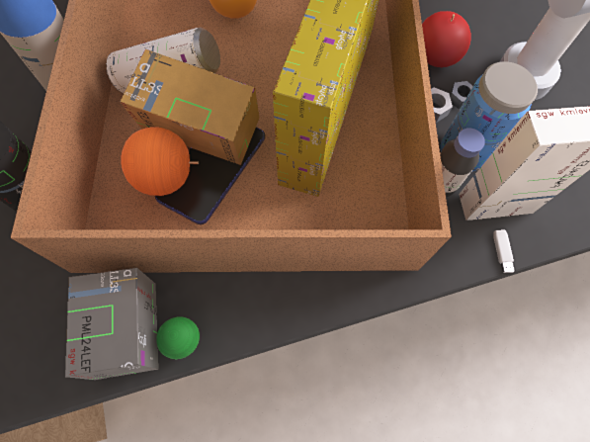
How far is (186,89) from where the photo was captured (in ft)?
1.643

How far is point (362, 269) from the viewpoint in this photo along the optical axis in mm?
530

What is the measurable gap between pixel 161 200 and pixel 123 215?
4.8 cm

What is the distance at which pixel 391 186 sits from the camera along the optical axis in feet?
1.879

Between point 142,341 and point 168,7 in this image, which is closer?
point 142,341

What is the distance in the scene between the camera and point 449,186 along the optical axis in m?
0.541

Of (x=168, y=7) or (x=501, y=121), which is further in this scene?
(x=168, y=7)

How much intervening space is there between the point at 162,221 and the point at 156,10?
333 millimetres

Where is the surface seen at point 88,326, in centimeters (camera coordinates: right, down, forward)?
(-19.3, 9.9, 44.2)

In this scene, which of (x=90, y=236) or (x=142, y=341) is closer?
(x=90, y=236)

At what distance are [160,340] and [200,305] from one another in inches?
2.51

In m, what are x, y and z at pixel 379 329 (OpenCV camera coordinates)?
(0.232, 0.299, 1.231)

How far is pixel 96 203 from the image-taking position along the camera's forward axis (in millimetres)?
560

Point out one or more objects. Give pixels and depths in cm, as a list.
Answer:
- USB stick [503, 250]: 53.6 cm
- box [111, 324]: 44.3 cm
- ball [177, 337]: 46.5 cm

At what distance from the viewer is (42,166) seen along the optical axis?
45.7 centimetres

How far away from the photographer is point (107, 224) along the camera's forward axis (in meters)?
0.550

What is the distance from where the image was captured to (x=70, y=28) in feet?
1.675

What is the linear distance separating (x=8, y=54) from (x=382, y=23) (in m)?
0.526
